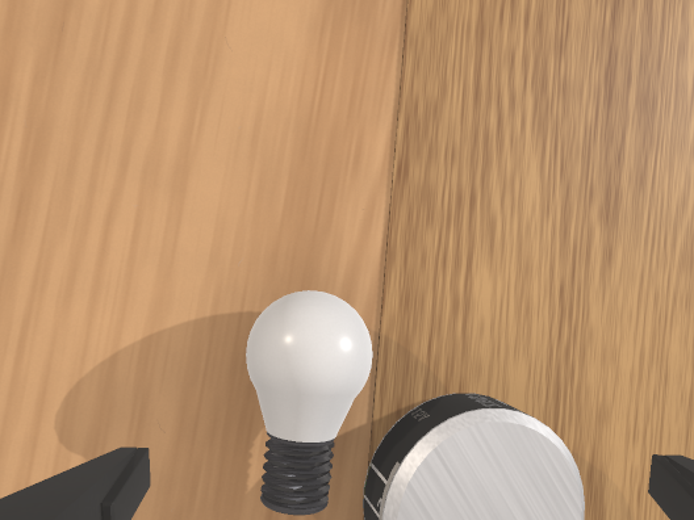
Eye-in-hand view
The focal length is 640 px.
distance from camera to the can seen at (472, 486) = 24.1 cm
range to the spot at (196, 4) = 24.8 cm
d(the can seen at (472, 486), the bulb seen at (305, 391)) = 7.7 cm
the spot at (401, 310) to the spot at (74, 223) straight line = 13.3 cm
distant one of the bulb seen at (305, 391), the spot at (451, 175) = the spot at (451, 175)
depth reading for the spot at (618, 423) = 29.7 cm
